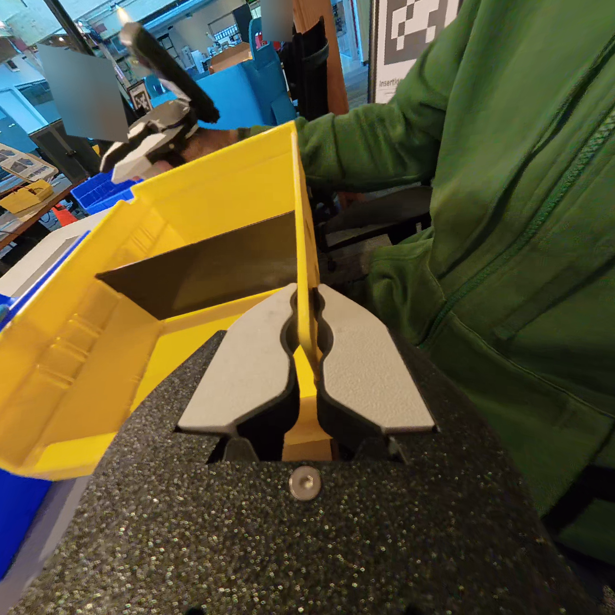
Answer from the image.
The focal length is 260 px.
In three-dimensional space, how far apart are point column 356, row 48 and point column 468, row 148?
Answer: approx 586.0cm
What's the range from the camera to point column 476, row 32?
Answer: 21.8cm from the camera.
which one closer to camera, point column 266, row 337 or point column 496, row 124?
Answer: Point column 266, row 337 is in front.
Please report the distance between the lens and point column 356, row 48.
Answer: 430.2cm from the camera.
